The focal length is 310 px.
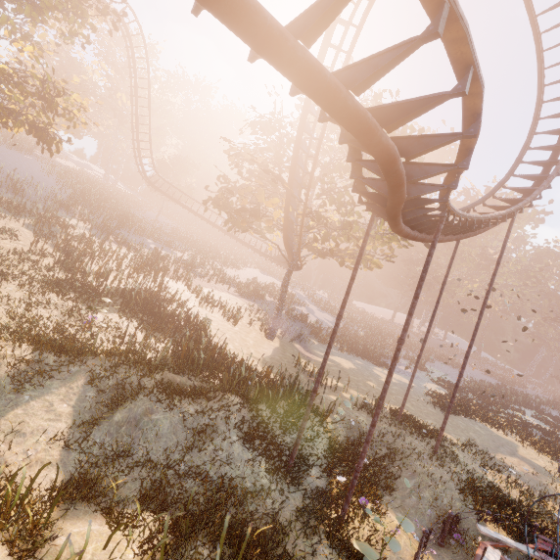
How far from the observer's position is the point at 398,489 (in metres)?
12.5

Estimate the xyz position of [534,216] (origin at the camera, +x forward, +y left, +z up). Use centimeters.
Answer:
(6298, -5031, 1263)

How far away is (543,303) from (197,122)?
8345 cm

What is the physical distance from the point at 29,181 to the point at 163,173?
22.4 m

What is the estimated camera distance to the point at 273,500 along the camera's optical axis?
9647 millimetres

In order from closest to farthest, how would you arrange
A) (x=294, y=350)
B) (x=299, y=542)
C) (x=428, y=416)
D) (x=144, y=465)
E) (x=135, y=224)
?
(x=299, y=542) < (x=144, y=465) < (x=428, y=416) < (x=294, y=350) < (x=135, y=224)

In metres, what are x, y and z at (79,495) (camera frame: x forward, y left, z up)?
(7.32, 4.67, -5.01)

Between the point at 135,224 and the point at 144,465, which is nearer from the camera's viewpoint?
the point at 144,465

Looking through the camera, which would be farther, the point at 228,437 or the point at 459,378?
the point at 459,378

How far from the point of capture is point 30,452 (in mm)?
7984

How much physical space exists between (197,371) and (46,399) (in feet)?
17.8

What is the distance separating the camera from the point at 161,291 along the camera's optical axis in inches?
806

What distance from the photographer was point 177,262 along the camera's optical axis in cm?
2949

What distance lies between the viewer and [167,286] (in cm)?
2234

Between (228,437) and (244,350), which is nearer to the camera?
(228,437)

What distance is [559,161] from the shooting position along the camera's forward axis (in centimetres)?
1515

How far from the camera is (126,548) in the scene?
6.54 meters

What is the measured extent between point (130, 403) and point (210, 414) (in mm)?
2648

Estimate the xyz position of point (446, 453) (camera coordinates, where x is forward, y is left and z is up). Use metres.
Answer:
(14.50, -7.50, -7.80)

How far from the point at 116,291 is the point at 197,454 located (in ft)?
38.7

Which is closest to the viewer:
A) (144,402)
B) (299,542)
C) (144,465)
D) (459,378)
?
(299,542)

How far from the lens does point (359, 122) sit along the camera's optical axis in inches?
163

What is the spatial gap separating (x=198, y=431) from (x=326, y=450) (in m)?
5.10
